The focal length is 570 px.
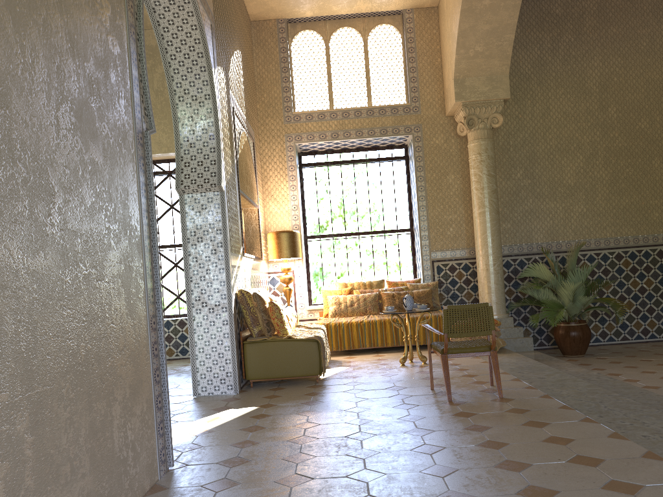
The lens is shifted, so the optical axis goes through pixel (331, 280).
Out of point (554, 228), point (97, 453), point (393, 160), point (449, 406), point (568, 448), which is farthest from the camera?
point (393, 160)

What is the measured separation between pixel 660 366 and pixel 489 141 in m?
5.76

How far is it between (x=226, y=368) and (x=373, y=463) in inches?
166

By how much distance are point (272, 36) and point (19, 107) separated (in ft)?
38.3

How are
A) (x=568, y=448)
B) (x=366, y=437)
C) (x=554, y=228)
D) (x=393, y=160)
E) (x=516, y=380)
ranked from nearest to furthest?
1. (x=568, y=448)
2. (x=366, y=437)
3. (x=516, y=380)
4. (x=554, y=228)
5. (x=393, y=160)

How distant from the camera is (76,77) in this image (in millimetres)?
3894

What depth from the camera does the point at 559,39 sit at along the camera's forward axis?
44.8ft

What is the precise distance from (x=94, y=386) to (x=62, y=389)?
1.46 ft

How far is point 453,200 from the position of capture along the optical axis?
13667mm

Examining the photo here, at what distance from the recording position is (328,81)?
45.9 ft

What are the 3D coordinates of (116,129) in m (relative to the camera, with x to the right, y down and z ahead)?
(-1.71, -1.20, 4.58)

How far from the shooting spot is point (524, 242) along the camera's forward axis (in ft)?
44.8

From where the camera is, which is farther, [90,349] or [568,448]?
[568,448]

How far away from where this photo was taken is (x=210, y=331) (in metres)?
8.73

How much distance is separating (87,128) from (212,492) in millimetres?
2910

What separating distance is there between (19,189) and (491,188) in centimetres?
1110

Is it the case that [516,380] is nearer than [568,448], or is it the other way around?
[568,448]

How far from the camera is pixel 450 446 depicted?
17.5 feet

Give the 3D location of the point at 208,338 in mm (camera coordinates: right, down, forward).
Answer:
(-1879, 888, 8733)

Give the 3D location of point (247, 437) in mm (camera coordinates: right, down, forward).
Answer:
(-906, 1693, 6193)

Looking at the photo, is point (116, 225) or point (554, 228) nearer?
point (116, 225)

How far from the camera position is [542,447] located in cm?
511

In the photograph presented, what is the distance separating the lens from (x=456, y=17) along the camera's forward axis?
11.9m
